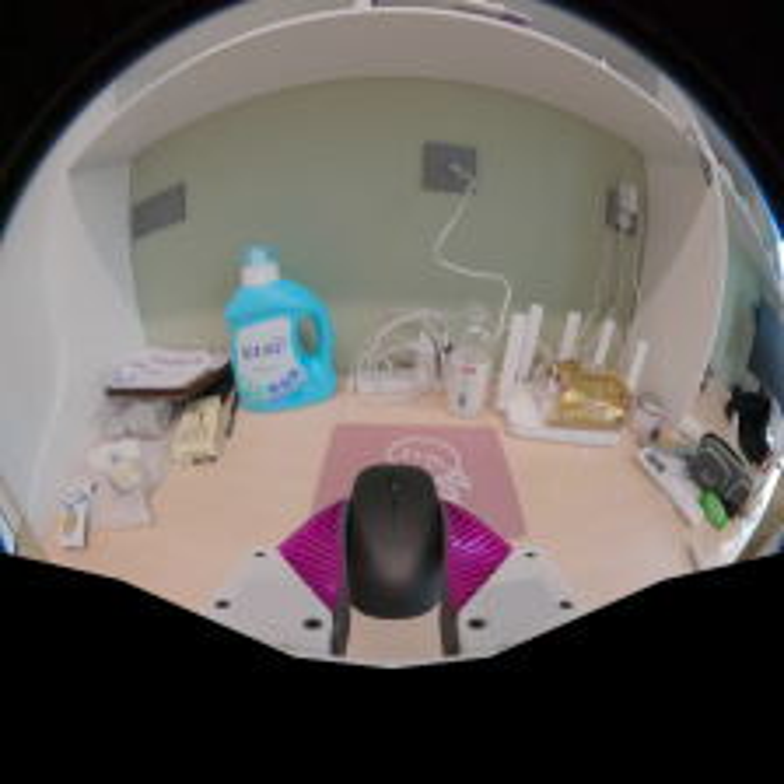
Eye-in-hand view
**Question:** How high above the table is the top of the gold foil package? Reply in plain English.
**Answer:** It reaches 4.5 inches.

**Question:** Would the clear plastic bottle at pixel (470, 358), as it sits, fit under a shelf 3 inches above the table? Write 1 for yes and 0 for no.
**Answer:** 0

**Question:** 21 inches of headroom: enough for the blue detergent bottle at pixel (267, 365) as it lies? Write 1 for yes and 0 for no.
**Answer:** 1

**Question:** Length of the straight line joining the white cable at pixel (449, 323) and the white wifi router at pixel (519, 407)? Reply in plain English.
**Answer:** Estimated: 7.8 inches.

